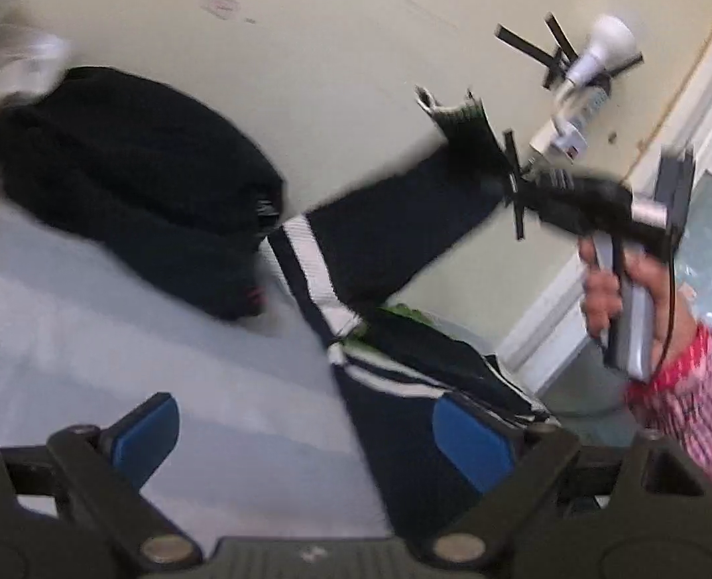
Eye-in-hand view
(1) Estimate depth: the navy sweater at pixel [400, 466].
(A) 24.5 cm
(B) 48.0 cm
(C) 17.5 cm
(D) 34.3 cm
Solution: (D)
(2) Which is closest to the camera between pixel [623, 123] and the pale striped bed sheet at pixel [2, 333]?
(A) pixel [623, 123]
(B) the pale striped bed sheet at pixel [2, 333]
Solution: (B)
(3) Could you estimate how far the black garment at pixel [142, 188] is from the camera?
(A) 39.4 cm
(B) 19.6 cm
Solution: (A)
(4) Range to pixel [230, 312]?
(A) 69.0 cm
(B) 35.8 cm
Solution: (B)
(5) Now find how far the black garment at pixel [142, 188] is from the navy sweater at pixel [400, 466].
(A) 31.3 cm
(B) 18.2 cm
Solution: (A)
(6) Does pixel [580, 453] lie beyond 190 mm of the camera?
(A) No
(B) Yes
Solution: (A)
